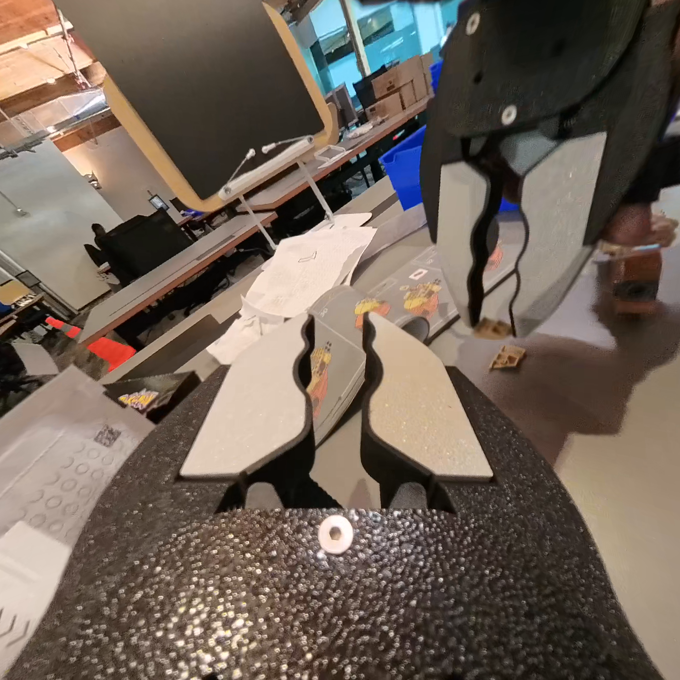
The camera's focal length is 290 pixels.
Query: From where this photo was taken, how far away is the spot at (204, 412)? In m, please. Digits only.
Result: 0.076
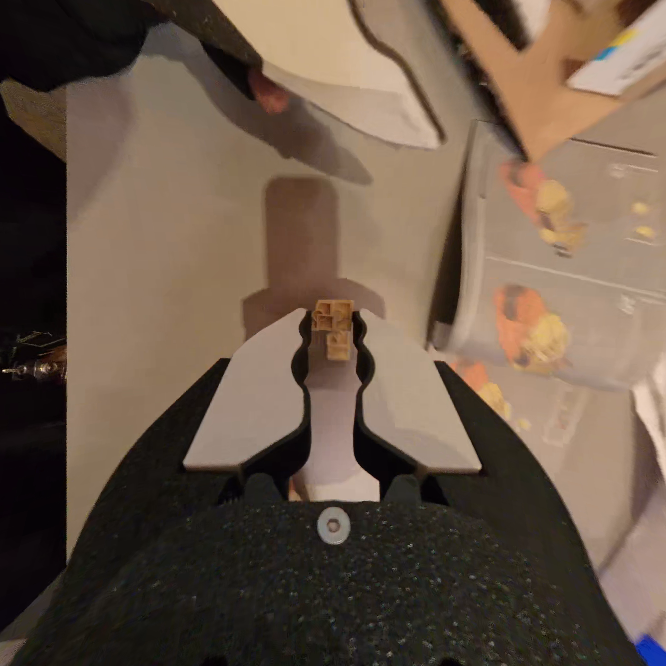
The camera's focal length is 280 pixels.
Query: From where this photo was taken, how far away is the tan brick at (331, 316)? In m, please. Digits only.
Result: 0.142
